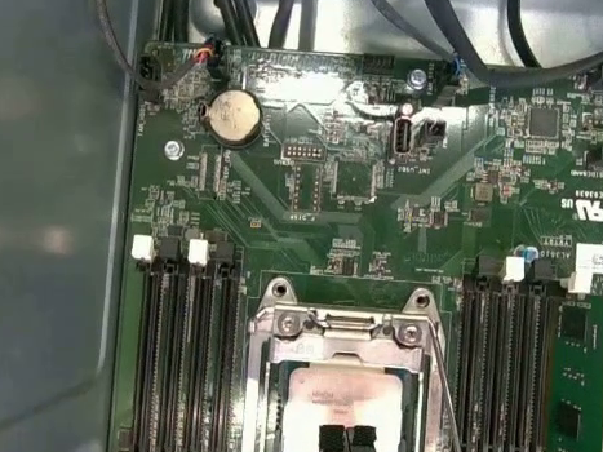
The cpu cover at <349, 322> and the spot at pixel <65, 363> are 99 mm apart.
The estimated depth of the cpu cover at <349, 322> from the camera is 193 mm.
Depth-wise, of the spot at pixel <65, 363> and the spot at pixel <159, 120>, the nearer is the spot at pixel <65, 363>.
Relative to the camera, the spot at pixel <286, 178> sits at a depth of 204 mm.
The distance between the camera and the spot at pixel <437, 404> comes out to 192 mm.
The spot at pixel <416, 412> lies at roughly 190 mm from the camera.
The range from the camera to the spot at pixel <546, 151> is 201 mm.
